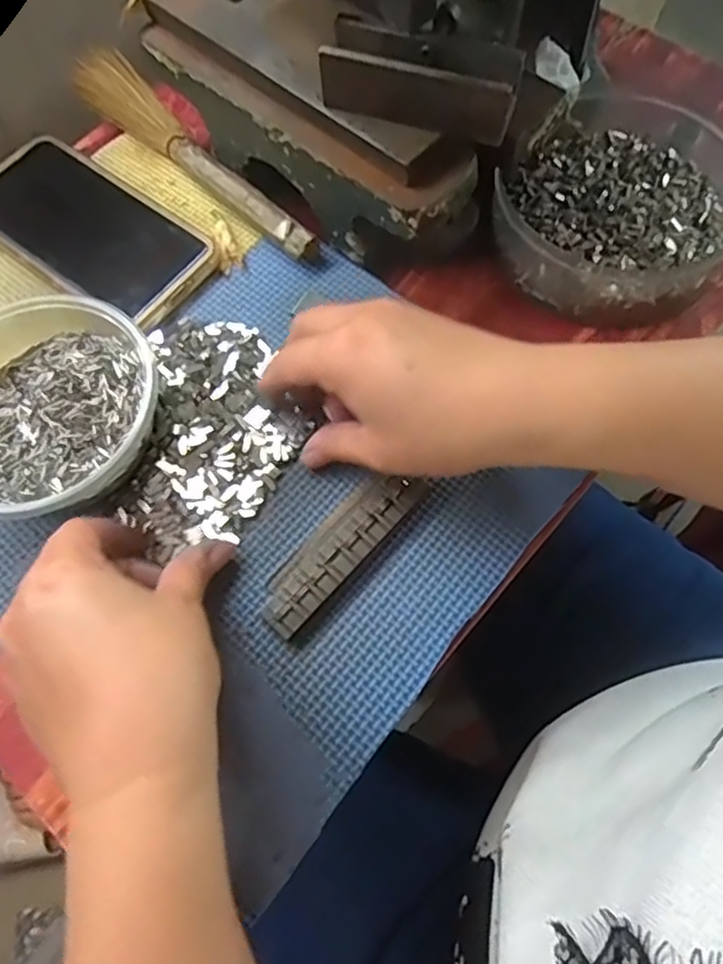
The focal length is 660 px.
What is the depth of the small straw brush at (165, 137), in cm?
40.8
